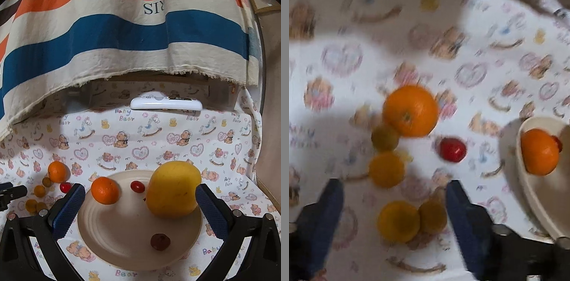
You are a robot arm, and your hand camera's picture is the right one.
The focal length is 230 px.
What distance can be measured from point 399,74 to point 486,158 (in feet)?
0.411

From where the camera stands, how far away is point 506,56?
22.6 cm

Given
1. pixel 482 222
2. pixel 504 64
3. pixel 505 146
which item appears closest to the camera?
pixel 482 222

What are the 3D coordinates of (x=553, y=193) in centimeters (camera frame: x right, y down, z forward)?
(14.1, 6.0, 22.9)

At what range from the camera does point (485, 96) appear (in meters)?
0.264

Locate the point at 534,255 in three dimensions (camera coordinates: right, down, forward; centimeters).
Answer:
(4.0, 4.3, 7.2)

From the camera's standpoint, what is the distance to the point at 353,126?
8.35 inches

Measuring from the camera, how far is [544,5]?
27.2 centimetres

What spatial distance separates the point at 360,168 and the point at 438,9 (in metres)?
0.150

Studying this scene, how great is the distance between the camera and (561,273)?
0.188 feet

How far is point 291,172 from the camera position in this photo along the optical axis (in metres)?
0.160

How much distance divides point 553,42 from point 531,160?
5.45 inches

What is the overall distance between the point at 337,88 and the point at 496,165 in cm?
17.9

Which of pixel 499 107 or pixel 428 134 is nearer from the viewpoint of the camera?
pixel 428 134

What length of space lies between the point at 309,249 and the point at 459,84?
21.5 centimetres

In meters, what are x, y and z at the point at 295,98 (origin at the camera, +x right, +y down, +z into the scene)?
(-0.127, -0.040, 0.190)

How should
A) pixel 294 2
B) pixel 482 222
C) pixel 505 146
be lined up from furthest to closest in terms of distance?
pixel 505 146 > pixel 294 2 > pixel 482 222

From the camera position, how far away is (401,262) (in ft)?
0.477

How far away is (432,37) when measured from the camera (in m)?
0.190

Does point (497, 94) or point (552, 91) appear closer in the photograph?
point (497, 94)

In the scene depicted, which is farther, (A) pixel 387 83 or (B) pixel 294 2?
(A) pixel 387 83

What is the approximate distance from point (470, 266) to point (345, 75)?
0.184 meters

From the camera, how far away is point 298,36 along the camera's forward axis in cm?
15.4
